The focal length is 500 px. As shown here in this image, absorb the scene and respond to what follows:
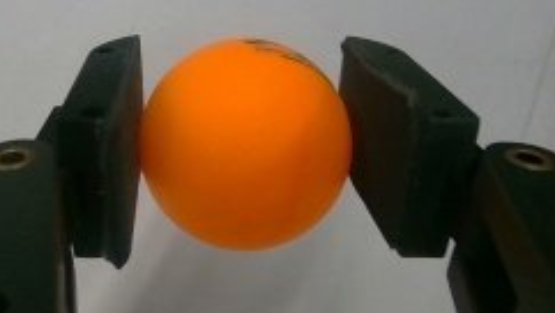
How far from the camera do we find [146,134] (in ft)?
0.30

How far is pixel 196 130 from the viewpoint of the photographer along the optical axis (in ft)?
0.27

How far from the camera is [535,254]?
64 mm

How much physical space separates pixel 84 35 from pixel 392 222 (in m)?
0.13

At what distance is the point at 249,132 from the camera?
8.2 centimetres

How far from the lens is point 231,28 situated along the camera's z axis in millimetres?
189

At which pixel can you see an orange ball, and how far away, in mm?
[245,146], 82 mm

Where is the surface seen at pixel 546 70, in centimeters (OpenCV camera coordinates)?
(11.2, -3.7, 22.4)

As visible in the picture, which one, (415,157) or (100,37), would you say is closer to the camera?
(415,157)

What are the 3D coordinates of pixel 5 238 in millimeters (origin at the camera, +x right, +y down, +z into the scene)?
(-33, 10, 57)

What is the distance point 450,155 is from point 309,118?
23mm

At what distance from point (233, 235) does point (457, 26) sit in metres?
0.17

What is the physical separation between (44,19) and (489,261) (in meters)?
0.16

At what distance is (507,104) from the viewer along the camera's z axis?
0.691 feet

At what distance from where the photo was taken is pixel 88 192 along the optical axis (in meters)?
0.08

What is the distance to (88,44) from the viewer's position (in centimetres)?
16.9

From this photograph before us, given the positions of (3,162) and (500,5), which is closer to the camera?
(3,162)

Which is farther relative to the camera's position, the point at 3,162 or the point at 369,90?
the point at 369,90
